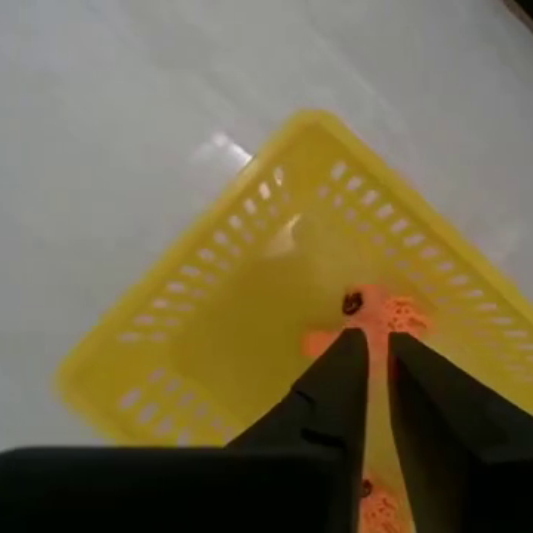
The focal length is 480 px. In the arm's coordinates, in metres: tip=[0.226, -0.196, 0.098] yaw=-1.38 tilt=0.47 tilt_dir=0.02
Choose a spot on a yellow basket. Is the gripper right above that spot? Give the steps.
Yellow basket: at (210, 333)
Where the gripper would land: (333, 336)
Offset right in the picture: about -0.052 m
Offset up in the picture: about 0.001 m
Picture right, in the arm's axes = (cos(yaw), sin(yaw)) = (cos(-1.38), sin(-1.38)) = (0.190, -0.982)
Picture up, in the arm's axes = (-sin(yaw), cos(yaw)) = (0.982, 0.190)
Move = offset right * picture right + offset up * picture up = -0.052 * (0.190, -0.982) + 0.001 * (0.982, 0.190) = (-0.009, 0.051) m
Target = tip + move = (0.226, -0.196) + (-0.009, 0.051) = (0.217, -0.145) m
Distance to move = sqrt((-0.009)^2 + 0.051^2) = 0.052 m
Lined up (within 0.02 m)? 0.052 >= 0.02, so no
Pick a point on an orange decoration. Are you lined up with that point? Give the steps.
Orange decoration: at (364, 310)
Where the gripper would land: (333, 336)
Offset right in the picture: about 0.011 m
Offset up in the picture: about 0.011 m
Picture right, in the arm's axes = (cos(yaw), sin(yaw)) = (cos(-1.38), sin(-1.38)) = (0.190, -0.982)
Picture up, in the arm's axes = (-sin(yaw), cos(yaw)) = (0.982, 0.190)
Move = offset right * picture right + offset up * picture up = 0.011 * (0.190, -0.982) + 0.011 * (0.982, 0.190) = (0.013, -0.009) m
Target = tip + move = (0.226, -0.196) + (0.013, -0.009) = (0.239, -0.205) m
Distance to move = sqrt(0.013^2 + (-0.009)^2) = 0.016 m
Lined up (within 0.02 m)? 0.016 < 0.02, so yes
